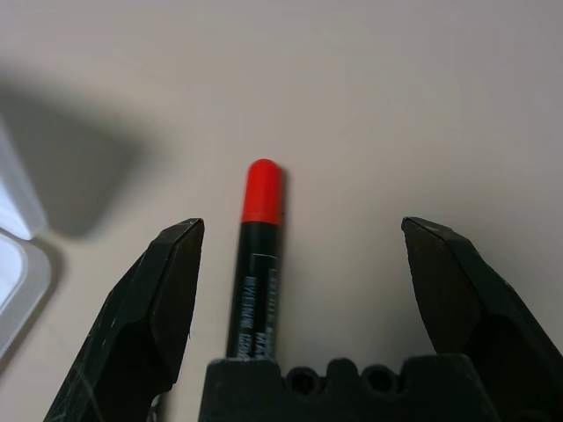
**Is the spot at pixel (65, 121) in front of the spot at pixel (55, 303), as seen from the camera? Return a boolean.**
False

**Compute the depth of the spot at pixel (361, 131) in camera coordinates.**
The camera sees the spot at pixel (361, 131) at a depth of 167 millimeters.

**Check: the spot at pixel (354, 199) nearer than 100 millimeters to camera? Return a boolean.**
False

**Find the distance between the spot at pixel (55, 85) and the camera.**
From the lens, the spot at pixel (55, 85) is about 196 millimeters away.

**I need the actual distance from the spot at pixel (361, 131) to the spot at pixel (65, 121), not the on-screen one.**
A straight line from the spot at pixel (361, 131) to the spot at pixel (65, 121) would be 160 millimeters long.

